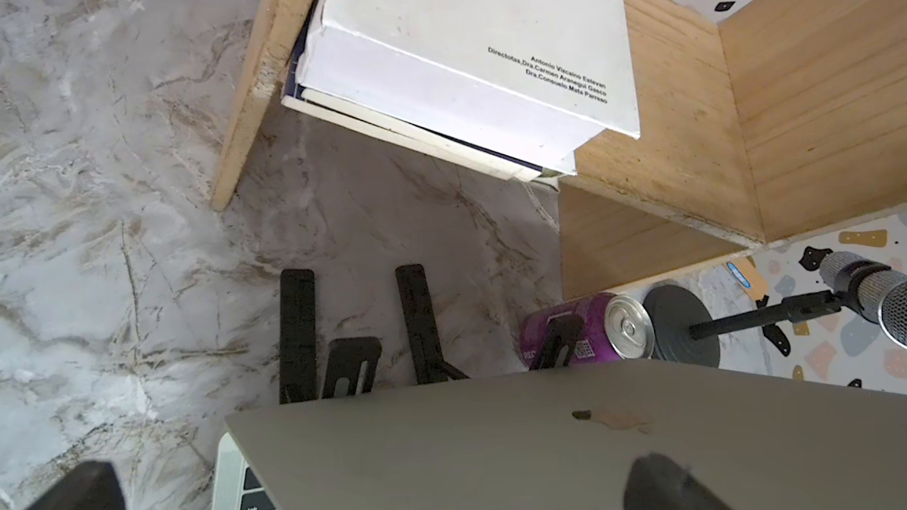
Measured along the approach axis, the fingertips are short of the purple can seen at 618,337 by 26 cm.
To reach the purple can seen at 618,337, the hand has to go right.
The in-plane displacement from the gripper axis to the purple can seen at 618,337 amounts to 20 cm right and 20 cm down.
